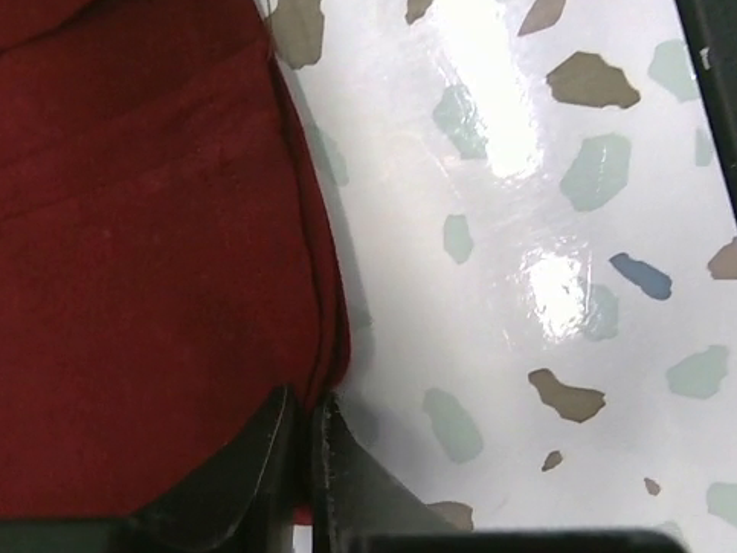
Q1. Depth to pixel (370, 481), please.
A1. 8.7cm.

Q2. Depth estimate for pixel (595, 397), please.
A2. 14.7cm.

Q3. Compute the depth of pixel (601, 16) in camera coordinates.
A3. 13.7cm.

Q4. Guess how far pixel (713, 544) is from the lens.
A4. 14.9cm.

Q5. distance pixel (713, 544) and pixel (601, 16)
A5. 13.1cm.

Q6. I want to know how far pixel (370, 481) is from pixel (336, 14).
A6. 10.5cm.

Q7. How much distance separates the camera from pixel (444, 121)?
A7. 14.1cm.

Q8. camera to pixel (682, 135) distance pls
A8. 13.9cm.

